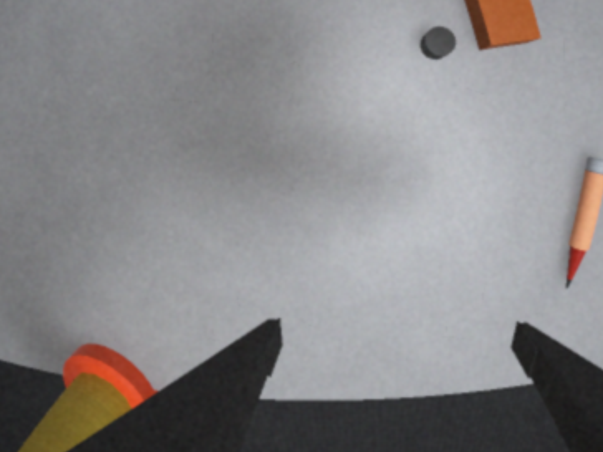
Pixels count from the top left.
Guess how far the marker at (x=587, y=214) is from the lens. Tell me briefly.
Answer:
It's about 16.8 cm away.
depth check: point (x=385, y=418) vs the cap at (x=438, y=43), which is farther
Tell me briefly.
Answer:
That's point (x=385, y=418).
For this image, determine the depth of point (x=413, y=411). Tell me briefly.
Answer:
That's 99.1 cm.
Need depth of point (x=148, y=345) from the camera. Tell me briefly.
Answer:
Point (x=148, y=345) sits about 25.2 cm away.
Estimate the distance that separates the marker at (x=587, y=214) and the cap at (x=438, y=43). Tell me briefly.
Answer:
I get 13.1 cm.
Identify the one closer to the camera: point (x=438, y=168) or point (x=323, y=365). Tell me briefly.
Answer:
Pretty sure it's point (x=438, y=168).
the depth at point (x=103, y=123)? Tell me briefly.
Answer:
The camera is 20.5 cm from point (x=103, y=123).
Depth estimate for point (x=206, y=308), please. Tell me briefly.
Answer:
23.4 cm or so.
